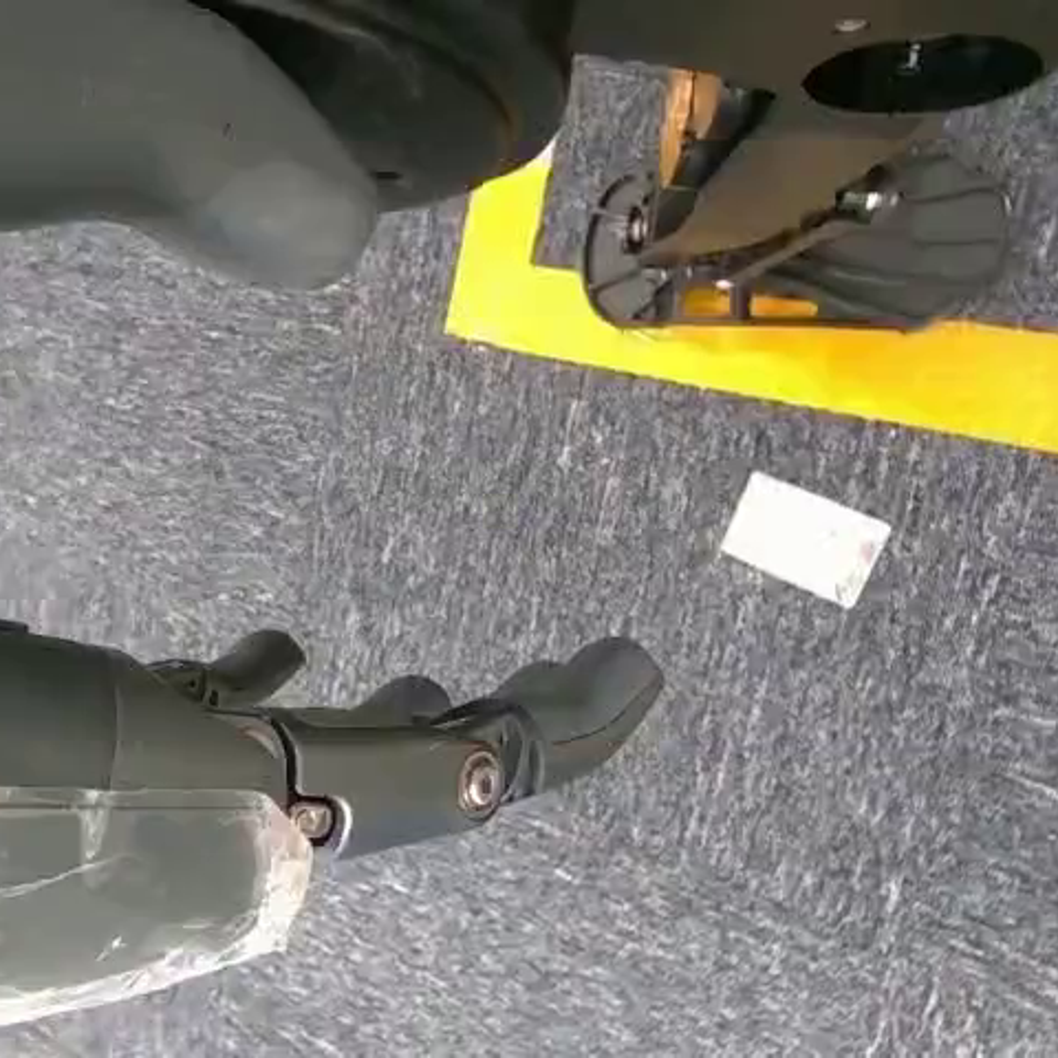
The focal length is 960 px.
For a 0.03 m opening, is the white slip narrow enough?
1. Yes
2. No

2. No

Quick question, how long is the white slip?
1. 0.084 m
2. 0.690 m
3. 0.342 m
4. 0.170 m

1. 0.084 m

